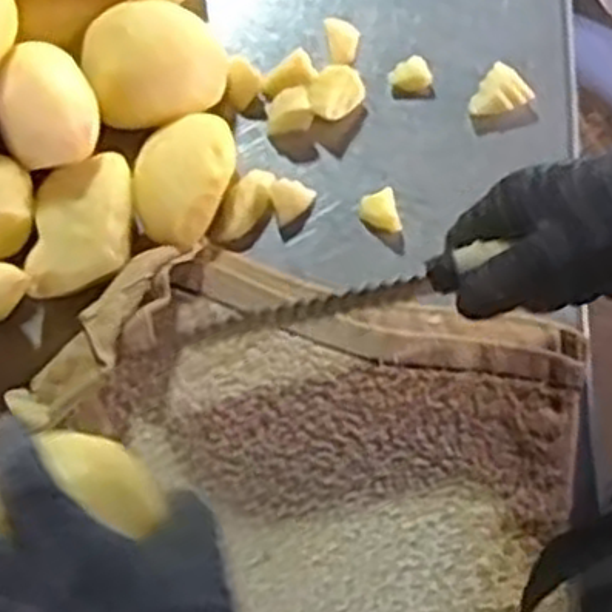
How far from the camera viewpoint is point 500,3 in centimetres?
65.2

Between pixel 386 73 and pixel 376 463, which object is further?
pixel 386 73

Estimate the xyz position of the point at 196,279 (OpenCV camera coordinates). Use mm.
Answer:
(-60, -14, 568)

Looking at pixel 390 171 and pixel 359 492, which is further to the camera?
pixel 390 171

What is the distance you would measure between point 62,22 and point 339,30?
16.7cm

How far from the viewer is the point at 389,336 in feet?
1.85

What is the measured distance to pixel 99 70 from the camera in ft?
1.87

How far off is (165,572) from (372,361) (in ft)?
0.65

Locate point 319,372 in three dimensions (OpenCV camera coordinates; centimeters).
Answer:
(0.7, 3.5, 55.6)

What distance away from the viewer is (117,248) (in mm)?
552

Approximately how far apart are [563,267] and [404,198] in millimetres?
140

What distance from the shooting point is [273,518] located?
532 millimetres

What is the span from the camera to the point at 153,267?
54.8 cm

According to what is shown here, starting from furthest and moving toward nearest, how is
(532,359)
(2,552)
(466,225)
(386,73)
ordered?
(386,73) → (532,359) → (466,225) → (2,552)

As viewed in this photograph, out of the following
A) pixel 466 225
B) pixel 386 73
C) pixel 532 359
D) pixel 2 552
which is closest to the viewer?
pixel 2 552

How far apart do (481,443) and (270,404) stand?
0.371 feet

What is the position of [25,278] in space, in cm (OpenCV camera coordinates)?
(-14.5, -1.4, 53.0)

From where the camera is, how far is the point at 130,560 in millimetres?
399

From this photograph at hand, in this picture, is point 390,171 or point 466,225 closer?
point 466,225

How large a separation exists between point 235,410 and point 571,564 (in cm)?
20.1

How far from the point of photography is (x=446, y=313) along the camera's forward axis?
571mm

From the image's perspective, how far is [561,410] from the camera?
556 millimetres

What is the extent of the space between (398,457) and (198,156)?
196mm
